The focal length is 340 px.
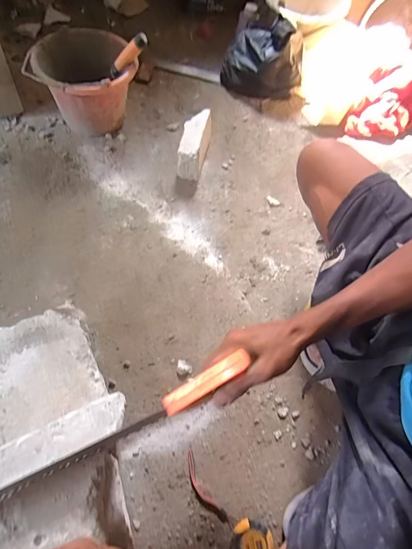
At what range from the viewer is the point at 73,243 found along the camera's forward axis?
0.79 metres

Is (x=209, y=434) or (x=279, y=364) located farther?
(x=209, y=434)

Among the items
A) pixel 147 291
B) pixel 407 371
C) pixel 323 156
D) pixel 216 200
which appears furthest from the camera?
pixel 216 200

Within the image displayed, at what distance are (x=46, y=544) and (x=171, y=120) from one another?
40.15 inches

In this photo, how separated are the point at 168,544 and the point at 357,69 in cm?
130.3

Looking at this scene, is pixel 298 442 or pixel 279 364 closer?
pixel 279 364

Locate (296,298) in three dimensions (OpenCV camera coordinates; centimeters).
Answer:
(19.9, 5.6, 77.5)

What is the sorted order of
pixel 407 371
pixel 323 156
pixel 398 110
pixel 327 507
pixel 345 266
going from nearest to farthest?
pixel 327 507, pixel 407 371, pixel 345 266, pixel 323 156, pixel 398 110

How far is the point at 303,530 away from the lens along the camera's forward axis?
34.3cm

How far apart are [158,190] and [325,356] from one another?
1.980 feet

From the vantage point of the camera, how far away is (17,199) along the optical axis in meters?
0.83

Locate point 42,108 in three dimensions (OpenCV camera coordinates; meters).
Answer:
(-0.469, -0.472, 0.997)

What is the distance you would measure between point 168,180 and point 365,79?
69.3cm

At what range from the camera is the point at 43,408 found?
0.52 metres

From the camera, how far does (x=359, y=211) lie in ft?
1.79

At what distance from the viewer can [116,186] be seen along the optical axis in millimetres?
884

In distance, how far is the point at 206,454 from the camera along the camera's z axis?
58.1 centimetres

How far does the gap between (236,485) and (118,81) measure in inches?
35.67

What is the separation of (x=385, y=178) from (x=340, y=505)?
45.7cm

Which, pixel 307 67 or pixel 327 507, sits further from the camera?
pixel 307 67

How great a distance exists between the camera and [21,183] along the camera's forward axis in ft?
2.82

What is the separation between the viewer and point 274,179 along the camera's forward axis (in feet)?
3.17

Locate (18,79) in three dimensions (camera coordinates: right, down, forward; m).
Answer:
(-0.565, -0.581, 1.049)
